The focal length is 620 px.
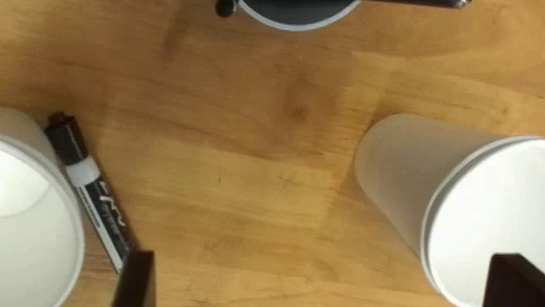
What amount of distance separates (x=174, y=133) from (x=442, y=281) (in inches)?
6.63

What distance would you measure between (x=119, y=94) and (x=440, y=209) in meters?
0.18

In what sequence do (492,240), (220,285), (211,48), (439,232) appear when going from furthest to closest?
(220,285), (211,48), (492,240), (439,232)

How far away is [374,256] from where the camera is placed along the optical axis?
0.43 m

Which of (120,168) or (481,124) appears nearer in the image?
(120,168)

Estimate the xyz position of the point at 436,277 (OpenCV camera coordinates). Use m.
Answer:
(0.078, 0.060, 0.304)

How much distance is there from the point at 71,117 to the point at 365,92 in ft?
0.59

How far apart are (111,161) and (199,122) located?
57 millimetres

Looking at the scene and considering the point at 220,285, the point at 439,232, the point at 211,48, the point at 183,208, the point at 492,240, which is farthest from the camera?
the point at 220,285

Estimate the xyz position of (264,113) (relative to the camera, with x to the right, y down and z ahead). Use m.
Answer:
(-0.006, -0.024, 0.377)

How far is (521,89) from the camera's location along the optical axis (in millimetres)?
427

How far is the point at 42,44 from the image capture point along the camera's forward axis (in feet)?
1.07

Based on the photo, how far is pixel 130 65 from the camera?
343 mm

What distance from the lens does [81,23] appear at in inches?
12.94

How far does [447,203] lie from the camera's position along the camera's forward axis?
0.29 metres

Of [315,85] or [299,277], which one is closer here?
[315,85]

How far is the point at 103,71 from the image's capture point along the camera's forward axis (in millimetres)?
340

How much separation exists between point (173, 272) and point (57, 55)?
0.15 m

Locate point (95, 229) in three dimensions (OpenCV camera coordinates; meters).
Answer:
(-0.104, 0.044, 0.351)

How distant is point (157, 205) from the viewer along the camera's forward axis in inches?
14.69

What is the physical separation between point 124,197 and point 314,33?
0.15 m

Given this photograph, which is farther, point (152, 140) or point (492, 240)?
point (152, 140)

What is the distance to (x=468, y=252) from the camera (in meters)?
0.31
